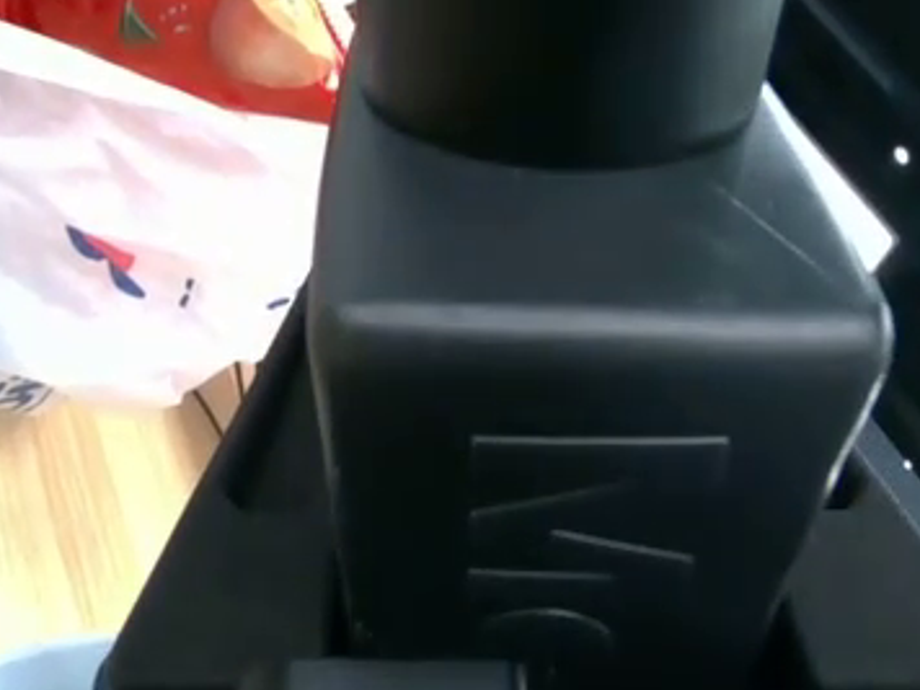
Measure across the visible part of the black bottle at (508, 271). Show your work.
Physical size ≈ 3.7 cm
Endpoints: (313, 271), (861, 271)
Apparent size = 861 − 313 = 548 px
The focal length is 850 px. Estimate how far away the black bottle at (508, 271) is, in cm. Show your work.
Distance = focal length × physical size ÷ apparent size = 850 × 3.7 ÷ 548 = 5.7 cm
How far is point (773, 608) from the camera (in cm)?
7.0
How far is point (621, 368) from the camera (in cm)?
5.4
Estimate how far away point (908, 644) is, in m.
0.070
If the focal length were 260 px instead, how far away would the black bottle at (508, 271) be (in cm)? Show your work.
Distance = focal length × physical size ÷ apparent size = 260 × 3.7 ÷ 548 = 1.8 cm
